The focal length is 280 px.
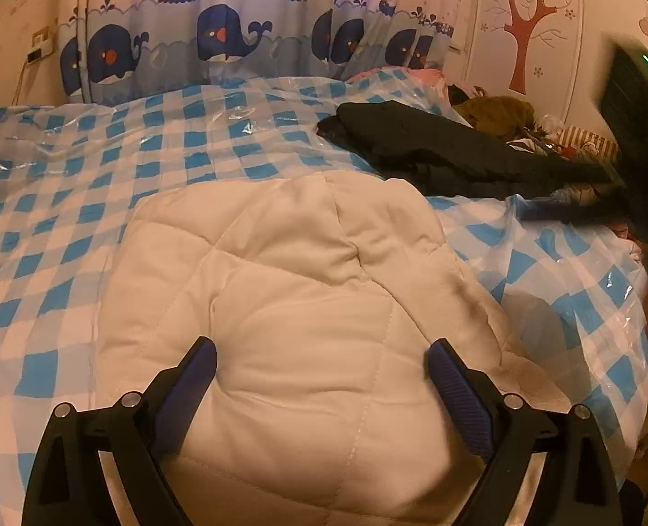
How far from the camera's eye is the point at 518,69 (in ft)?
2.684

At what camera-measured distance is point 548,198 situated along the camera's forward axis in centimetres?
43.5

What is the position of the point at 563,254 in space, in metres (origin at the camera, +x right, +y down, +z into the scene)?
(0.382, -0.015, 0.327)

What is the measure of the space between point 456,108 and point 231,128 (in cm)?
80.5

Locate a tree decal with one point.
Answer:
(523, 28)

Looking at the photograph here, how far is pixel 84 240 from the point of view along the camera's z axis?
0.918 feet

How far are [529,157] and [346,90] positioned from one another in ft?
2.033

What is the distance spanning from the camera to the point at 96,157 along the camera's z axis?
44.7cm

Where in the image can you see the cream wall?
(570,83)

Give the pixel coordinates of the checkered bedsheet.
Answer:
[50,206]

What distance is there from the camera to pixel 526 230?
0.360 m

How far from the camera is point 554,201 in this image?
1.368ft

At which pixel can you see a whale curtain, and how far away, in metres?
(232, 47), 0.674 metres

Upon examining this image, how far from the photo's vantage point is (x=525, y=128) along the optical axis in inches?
30.39

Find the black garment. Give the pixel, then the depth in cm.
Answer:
[437, 147], 48.5 cm

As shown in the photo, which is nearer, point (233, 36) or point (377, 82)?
point (233, 36)

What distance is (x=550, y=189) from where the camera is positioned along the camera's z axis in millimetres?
442

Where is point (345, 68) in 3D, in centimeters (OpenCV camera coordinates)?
(8.4, -75.6, 89.8)

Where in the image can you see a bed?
(73, 197)

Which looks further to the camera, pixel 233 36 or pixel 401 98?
pixel 401 98

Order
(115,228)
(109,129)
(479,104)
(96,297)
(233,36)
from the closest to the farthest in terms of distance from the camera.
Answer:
(96,297) < (115,228) < (109,129) < (233,36) < (479,104)

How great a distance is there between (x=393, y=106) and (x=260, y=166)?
43.4 centimetres

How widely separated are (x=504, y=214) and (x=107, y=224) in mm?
629
